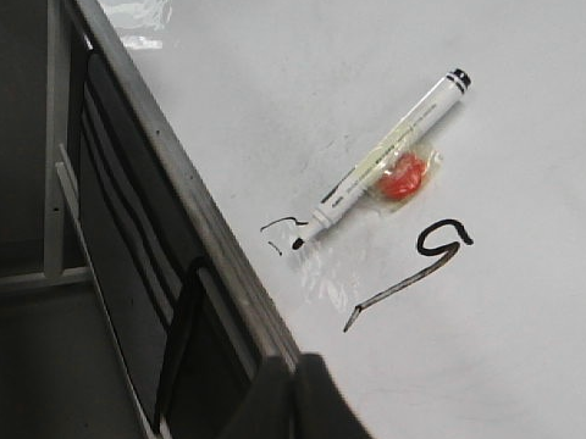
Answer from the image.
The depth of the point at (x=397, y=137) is 36 centimetres.
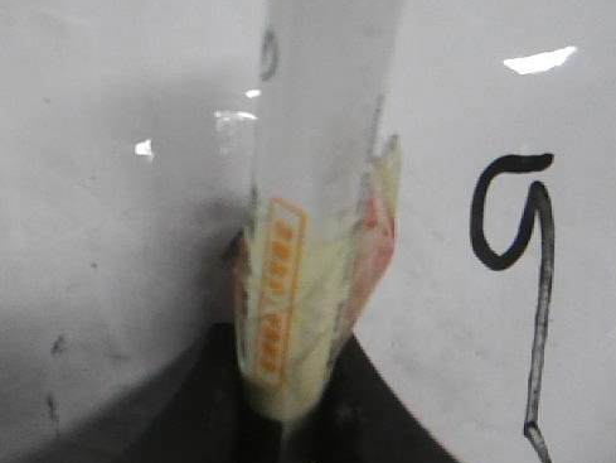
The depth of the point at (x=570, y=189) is 15 centimetres.
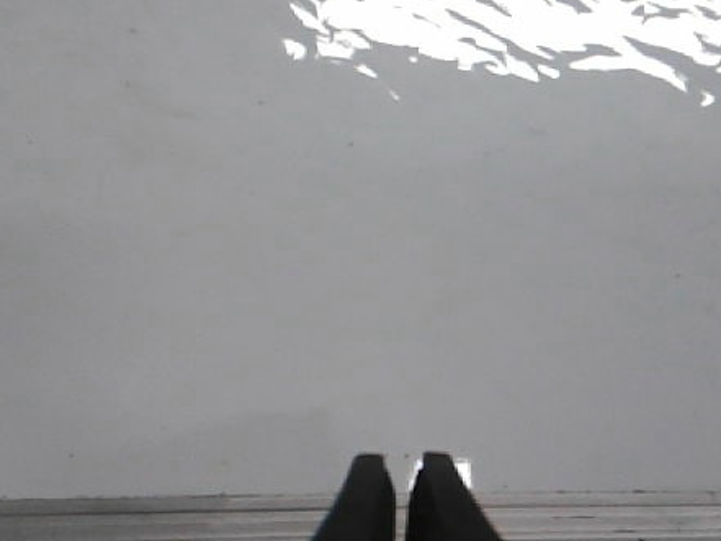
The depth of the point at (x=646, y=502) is 17 centimetres.
